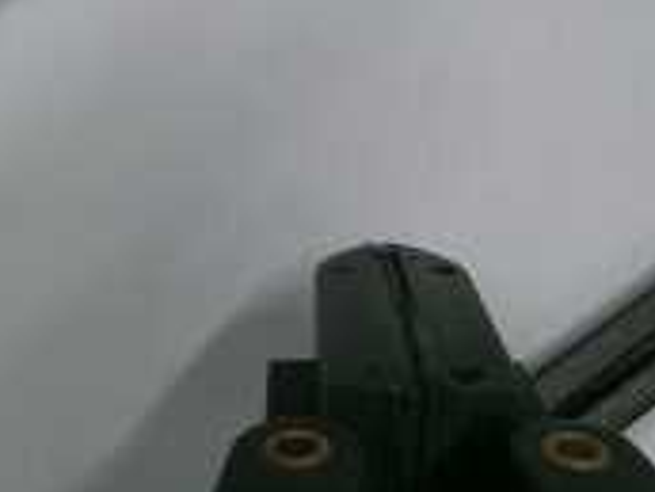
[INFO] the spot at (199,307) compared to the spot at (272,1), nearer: the spot at (199,307)
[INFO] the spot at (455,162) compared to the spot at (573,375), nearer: the spot at (573,375)
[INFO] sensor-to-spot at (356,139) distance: 12.4 cm
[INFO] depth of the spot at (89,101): 12.4 cm
